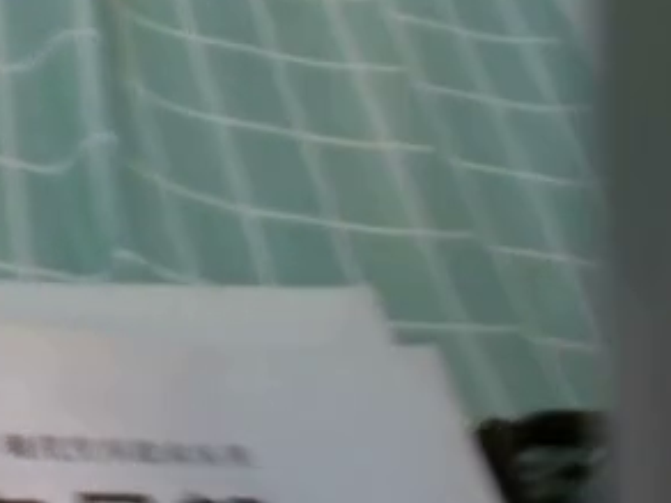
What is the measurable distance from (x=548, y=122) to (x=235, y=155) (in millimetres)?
194

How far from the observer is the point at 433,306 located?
555 mm

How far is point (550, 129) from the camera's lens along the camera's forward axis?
68.2cm

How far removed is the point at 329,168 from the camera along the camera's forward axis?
0.581 meters

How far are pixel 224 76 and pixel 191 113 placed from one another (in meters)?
0.035

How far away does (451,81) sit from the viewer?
669 mm

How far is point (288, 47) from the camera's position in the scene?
623mm

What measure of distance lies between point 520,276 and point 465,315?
45 millimetres

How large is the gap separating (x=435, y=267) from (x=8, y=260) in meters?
0.191

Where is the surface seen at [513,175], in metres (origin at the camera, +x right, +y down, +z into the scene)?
(0.080, -0.034, 0.643)

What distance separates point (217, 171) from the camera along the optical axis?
1.778 feet

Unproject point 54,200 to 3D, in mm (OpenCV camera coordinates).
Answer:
(-98, -18, 480)

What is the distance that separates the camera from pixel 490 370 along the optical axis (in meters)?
0.546

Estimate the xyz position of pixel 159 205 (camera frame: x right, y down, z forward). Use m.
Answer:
(-0.065, -0.017, 0.512)

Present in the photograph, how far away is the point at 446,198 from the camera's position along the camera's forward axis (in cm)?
60.7

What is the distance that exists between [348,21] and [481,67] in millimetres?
73

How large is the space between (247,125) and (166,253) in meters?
0.096

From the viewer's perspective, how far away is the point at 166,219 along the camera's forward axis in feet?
1.665
